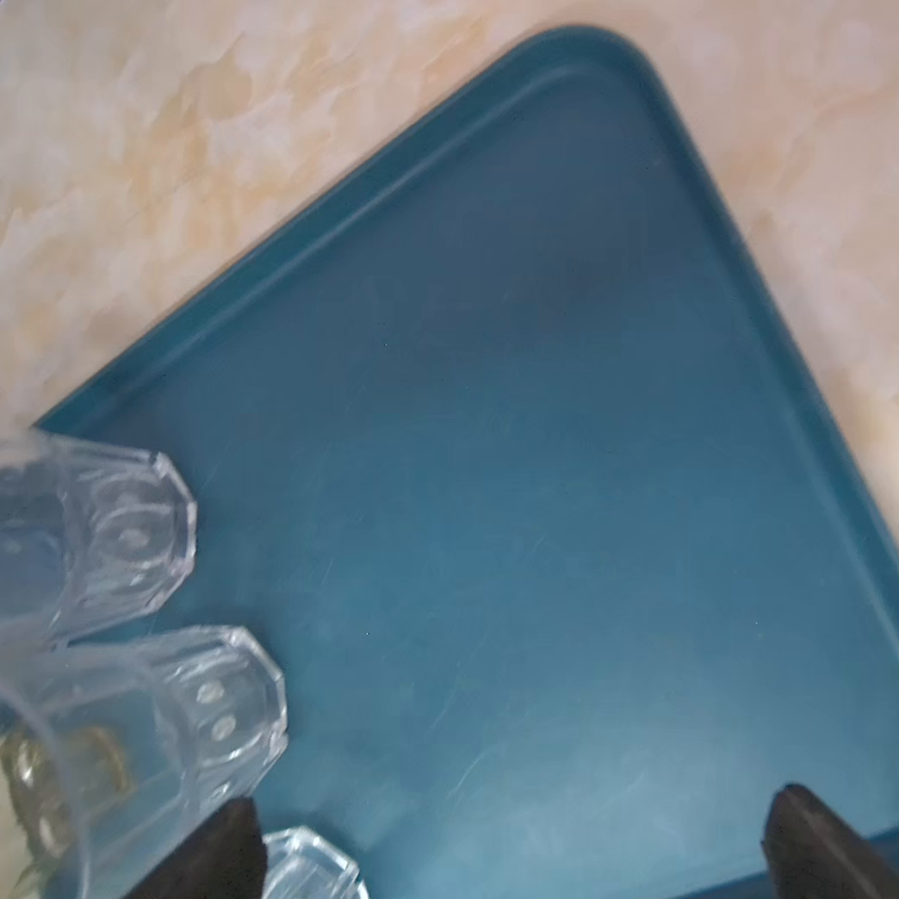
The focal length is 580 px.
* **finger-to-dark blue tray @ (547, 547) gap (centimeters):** 11.7
